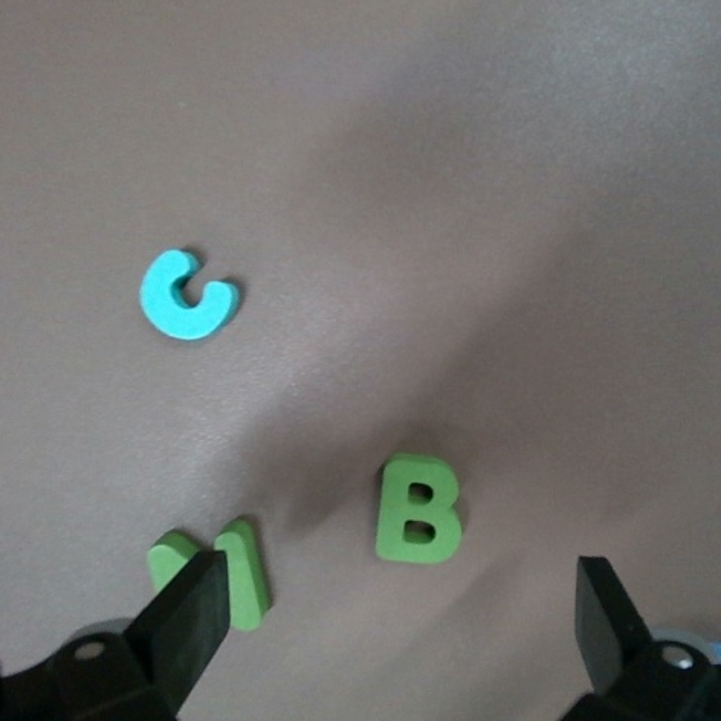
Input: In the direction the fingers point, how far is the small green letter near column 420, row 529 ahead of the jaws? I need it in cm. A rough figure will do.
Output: 2 centimetres
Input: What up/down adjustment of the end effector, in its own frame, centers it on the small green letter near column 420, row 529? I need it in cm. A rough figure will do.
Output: 1 centimetre up
